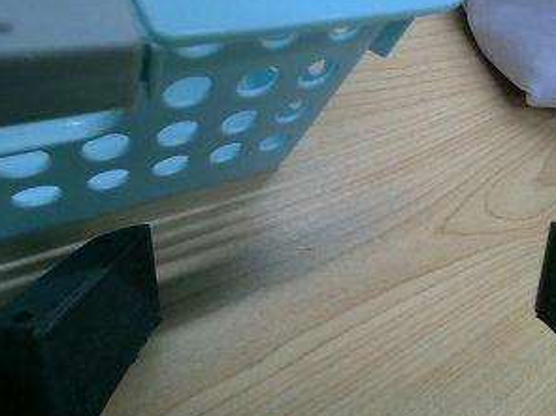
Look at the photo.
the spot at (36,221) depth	10.4 centimeters
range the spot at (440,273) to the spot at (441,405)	4.5 centimeters
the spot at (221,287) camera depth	12.1 centimeters
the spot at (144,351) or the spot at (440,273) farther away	the spot at (440,273)
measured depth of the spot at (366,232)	14.4 centimeters
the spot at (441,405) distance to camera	12.5 centimeters
